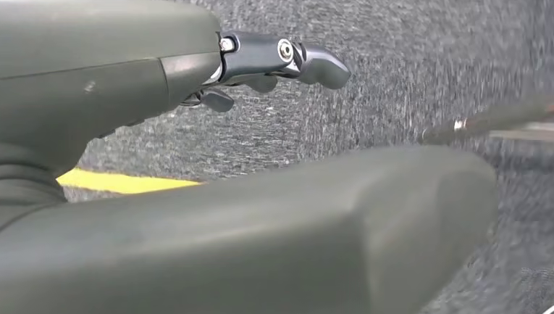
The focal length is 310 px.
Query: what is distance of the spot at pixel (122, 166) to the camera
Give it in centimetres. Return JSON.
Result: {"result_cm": 58.2}
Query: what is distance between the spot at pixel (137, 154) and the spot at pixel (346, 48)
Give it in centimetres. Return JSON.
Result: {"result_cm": 44.8}
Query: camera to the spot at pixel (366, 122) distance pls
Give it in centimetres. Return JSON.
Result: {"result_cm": 60.0}
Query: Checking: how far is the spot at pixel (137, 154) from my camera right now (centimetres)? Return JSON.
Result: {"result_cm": 58.5}
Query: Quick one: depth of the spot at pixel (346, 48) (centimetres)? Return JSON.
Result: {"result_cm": 60.5}
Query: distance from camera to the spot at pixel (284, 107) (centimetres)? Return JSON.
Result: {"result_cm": 59.7}
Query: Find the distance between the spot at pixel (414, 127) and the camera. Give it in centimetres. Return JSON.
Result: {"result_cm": 60.2}
